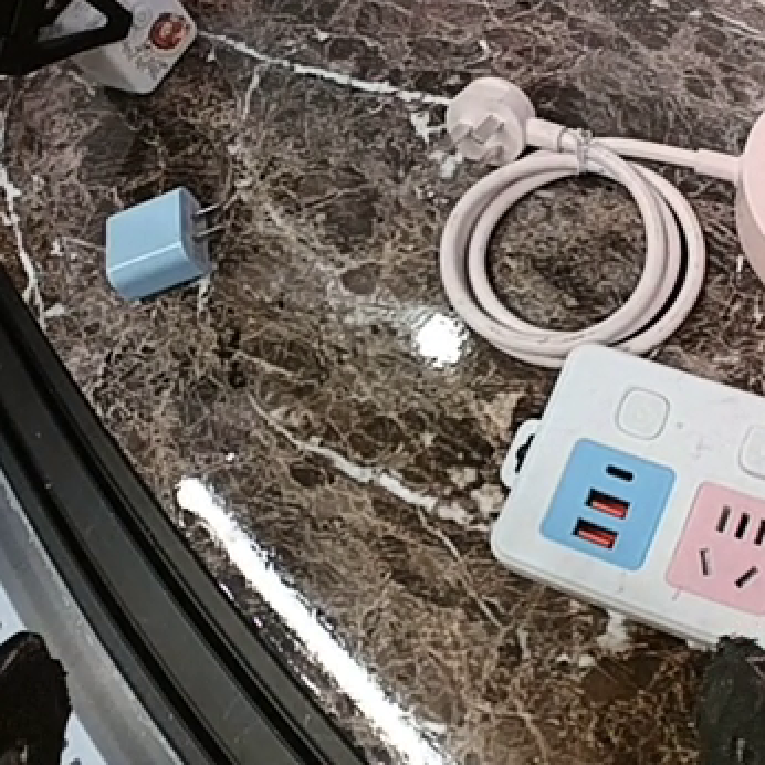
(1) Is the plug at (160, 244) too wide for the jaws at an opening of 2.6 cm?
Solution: yes
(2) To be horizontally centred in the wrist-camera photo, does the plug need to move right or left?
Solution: right
